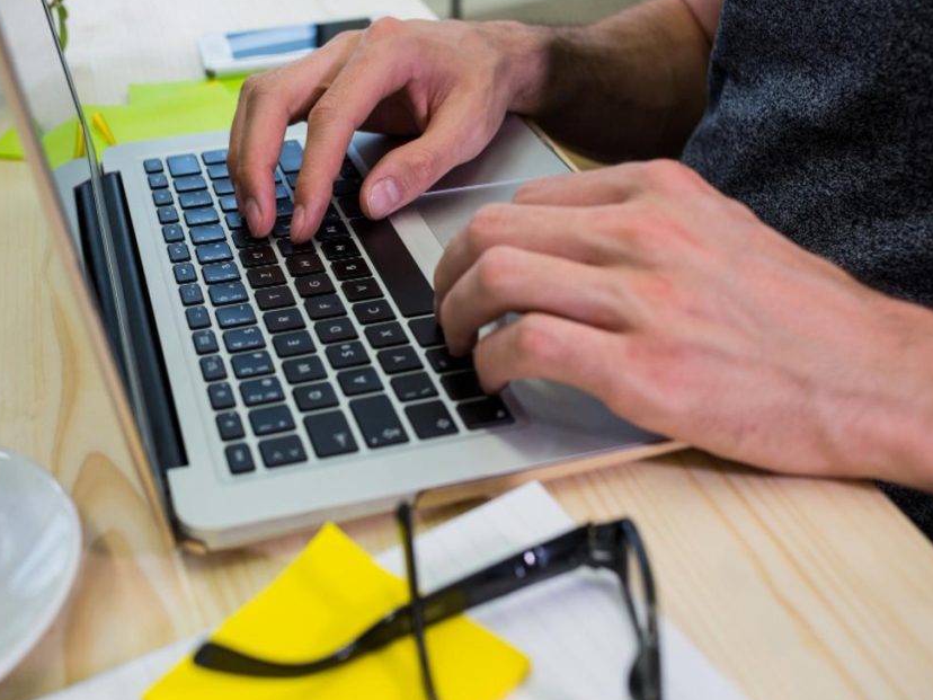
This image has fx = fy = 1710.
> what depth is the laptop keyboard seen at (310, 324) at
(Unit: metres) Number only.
0.91
